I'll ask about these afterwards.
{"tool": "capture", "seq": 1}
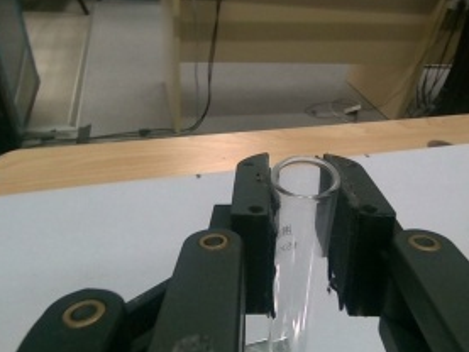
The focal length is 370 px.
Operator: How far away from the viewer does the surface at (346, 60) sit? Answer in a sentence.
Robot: From the lens, the surface at (346, 60) is about 1.63 m away.
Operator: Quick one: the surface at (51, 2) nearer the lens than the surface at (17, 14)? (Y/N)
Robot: N
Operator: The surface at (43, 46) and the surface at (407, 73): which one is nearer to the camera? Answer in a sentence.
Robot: When the surface at (43, 46) and the surface at (407, 73) are compared by distance to the camera, the closer is the surface at (407, 73).
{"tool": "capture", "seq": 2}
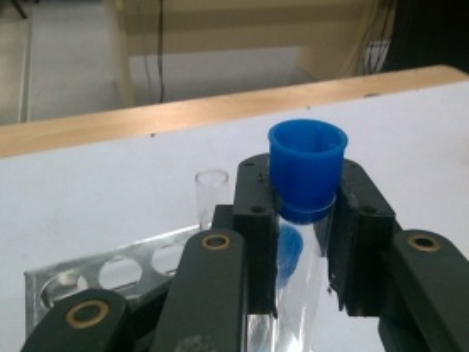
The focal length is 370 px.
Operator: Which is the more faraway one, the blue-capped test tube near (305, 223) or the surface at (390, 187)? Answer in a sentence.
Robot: Checking the blue-capped test tube near (305, 223) against the surface at (390, 187), the farther from the camera turns out to be the surface at (390, 187).
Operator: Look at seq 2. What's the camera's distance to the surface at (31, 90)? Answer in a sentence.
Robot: Measured from the camera, the surface at (31, 90) is 1.93 m away.
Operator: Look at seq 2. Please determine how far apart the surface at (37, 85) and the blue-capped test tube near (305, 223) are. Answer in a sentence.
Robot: The direct distance between the surface at (37, 85) and the blue-capped test tube near (305, 223) works out to 2.21 m.
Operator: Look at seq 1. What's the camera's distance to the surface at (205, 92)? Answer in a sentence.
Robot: From the lens, the surface at (205, 92) is about 1.59 m away.
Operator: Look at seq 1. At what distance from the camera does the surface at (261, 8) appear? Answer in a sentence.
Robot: The picture puts the surface at (261, 8) at a depth of 1.41 m.
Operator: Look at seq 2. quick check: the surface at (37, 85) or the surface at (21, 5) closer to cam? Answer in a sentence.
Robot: Looking at the surface at (37, 85) and the surface at (21, 5), what sits nearer the lens is the surface at (37, 85).
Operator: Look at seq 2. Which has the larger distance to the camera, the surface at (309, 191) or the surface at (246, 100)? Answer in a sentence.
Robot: Of the surface at (309, 191) and the surface at (246, 100), the more distant from the viewpoint is the surface at (246, 100).
